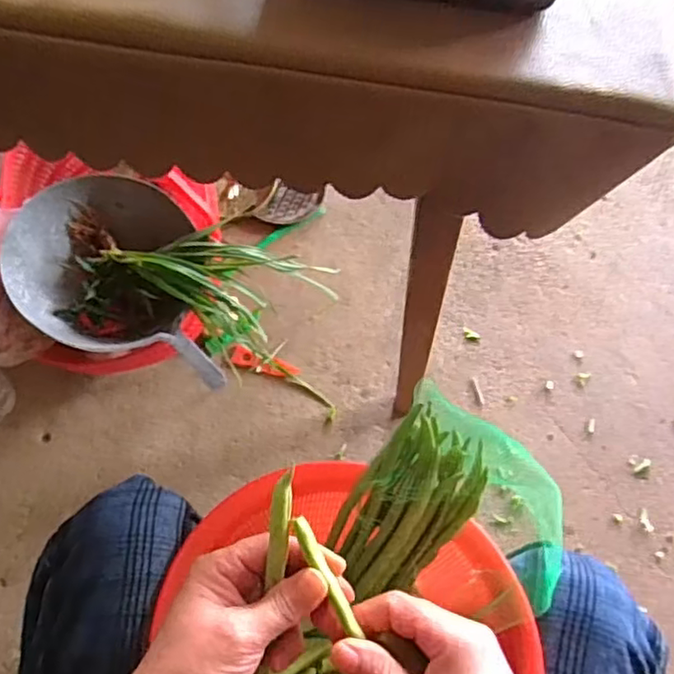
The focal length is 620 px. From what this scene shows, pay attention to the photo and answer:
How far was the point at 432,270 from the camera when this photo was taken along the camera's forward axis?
0.632 metres

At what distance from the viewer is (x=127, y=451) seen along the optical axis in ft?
2.777

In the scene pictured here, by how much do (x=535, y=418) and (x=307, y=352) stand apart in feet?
1.137

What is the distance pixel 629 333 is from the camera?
1.012 metres

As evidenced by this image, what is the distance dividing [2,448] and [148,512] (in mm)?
512

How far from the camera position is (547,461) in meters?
0.912

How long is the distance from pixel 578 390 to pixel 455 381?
0.184 metres

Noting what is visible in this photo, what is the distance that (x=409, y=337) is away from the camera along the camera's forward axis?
750mm

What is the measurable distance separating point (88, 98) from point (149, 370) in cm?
55.8

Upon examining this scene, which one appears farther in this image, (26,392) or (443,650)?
(26,392)

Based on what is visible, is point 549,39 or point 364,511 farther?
point 364,511

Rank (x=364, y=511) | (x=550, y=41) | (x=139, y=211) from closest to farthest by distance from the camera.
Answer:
(x=550, y=41) < (x=364, y=511) < (x=139, y=211)

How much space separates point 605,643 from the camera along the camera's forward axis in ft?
1.323

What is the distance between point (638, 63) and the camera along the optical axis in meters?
0.389

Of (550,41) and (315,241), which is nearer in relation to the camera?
(550,41)

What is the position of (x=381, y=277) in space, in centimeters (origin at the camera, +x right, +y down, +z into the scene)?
(6.6, -8.8, 102.3)

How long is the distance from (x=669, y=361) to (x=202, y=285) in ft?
2.364

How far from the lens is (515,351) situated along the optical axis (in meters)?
0.972

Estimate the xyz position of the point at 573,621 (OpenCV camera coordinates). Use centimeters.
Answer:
(15.7, 19.1, 40.9)

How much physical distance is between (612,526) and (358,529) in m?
0.563

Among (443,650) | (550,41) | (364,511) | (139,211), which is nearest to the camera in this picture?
(443,650)

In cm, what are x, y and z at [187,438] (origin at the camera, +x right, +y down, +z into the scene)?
(-21.7, 15.0, 87.0)

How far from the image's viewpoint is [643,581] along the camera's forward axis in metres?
0.848
